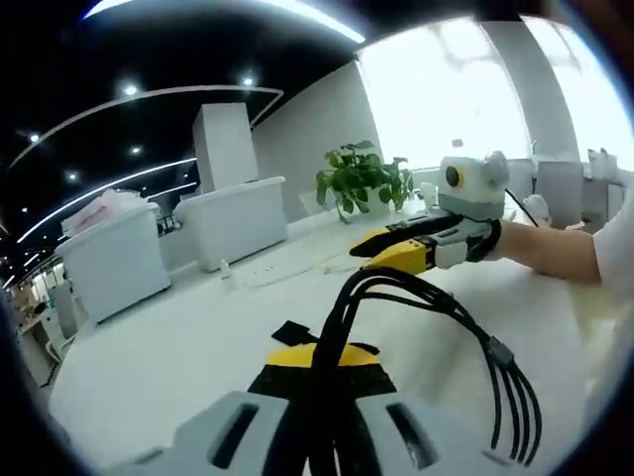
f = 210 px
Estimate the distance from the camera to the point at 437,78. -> 1.524 m
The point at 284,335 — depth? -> 0.244 m
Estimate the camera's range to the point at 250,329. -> 0.271 m
